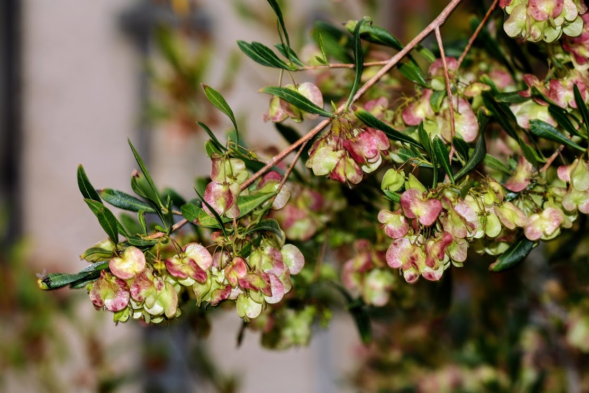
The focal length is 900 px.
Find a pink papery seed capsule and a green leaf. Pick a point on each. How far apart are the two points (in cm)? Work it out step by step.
Pink papery seed capsule: pixel (420, 207), depth ≈ 33.4 cm
Green leaf: pixel (358, 57), depth ≈ 36.5 cm
Offset across the image ≈ 6.4 cm
Depth offset = 36.5 - 33.4 = 3.1 cm
Distance = sqrt(offset across the image^2 + depth offset^2) = sqrt(6.4^2 + 3.1^2) = 7.1 cm
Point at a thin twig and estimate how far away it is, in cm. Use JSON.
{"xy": [447, 80], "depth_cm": 35.8}
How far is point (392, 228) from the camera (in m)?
0.346
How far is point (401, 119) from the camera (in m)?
0.393
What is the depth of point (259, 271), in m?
0.349
